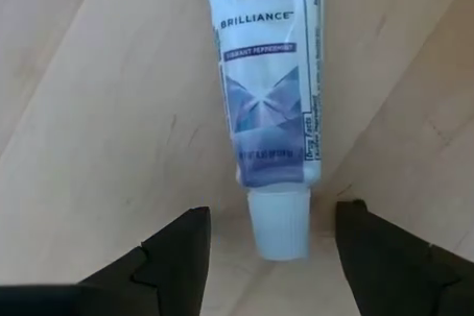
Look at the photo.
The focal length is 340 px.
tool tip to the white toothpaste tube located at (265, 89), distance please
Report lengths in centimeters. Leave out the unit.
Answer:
4.7
